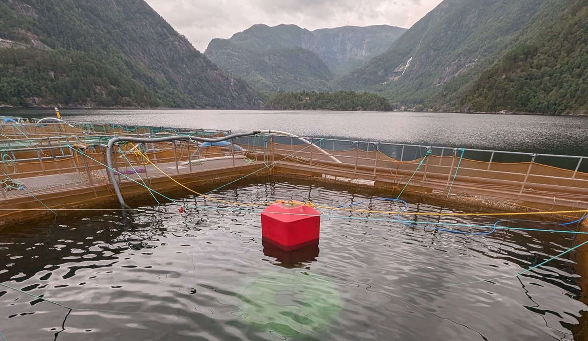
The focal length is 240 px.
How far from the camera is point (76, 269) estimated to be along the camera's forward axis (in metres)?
7.33

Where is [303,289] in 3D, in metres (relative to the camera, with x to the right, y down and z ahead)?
(0.26, 3.25, 6.56)

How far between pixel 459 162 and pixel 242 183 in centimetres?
1343

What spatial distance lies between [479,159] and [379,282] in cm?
3570

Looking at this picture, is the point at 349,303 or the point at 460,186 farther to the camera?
the point at 460,186

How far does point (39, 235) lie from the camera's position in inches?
367

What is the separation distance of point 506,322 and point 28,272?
13.0m

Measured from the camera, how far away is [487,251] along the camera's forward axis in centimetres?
872

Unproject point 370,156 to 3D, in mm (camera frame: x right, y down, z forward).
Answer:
(5438, -990, 17062)

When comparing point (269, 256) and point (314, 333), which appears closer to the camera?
point (314, 333)

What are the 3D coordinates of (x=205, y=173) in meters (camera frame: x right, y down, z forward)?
(-6.00, 0.18, 16.33)

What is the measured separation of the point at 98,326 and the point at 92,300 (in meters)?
1.08

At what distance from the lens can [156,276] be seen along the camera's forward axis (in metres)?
7.09

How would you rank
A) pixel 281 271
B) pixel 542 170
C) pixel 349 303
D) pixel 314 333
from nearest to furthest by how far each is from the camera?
pixel 314 333, pixel 349 303, pixel 281 271, pixel 542 170

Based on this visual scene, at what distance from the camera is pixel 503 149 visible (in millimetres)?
37781

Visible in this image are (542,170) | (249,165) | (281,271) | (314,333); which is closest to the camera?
(314,333)

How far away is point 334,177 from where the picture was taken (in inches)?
677

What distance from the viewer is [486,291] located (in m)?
6.74

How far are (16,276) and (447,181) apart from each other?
18475 mm

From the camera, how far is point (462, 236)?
32.5ft

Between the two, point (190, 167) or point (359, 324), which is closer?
point (359, 324)

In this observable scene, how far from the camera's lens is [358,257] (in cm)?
820

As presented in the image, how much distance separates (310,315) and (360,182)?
37.6 feet
